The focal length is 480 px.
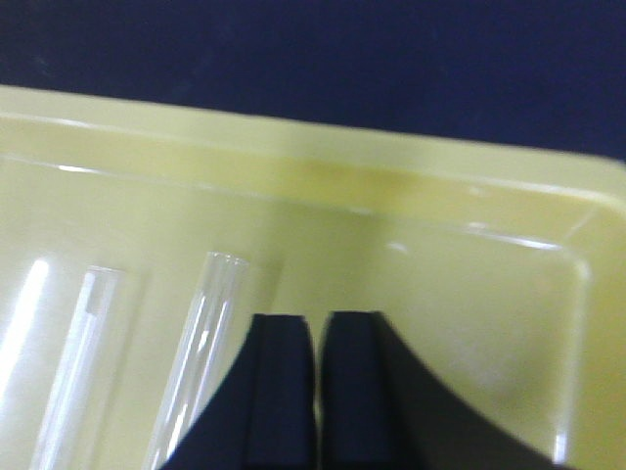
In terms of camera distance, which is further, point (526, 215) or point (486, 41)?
point (486, 41)

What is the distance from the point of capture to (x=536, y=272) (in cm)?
19.1

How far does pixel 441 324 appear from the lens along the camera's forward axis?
19.4cm

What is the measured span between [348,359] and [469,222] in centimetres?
11.8

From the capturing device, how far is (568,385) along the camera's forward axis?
18.1cm

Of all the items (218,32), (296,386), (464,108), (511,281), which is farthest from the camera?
(218,32)

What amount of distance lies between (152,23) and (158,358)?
171 mm

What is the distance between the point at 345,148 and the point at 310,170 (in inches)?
0.67

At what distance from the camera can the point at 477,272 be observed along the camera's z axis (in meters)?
0.195

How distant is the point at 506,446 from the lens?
2.67 inches

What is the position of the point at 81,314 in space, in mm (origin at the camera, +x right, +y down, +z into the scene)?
(-106, 43, 224)

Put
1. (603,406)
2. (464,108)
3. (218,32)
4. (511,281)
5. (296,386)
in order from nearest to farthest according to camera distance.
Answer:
(296,386) → (603,406) → (511,281) → (464,108) → (218,32)

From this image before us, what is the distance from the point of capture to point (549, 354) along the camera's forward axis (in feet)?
0.605

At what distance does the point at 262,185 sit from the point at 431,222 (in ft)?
0.242

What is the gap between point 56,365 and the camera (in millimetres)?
222

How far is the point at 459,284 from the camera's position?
0.196 meters

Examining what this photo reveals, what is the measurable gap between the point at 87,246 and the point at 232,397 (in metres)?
0.178

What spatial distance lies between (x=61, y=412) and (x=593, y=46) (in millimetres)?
282

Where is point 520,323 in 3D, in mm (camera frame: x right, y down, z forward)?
(81, 40, 189)

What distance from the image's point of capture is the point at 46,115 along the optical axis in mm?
215

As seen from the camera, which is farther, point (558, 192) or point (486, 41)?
point (486, 41)

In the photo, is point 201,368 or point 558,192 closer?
point 558,192

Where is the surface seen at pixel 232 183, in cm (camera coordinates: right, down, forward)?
(-3.6, -1.7, 21.7)
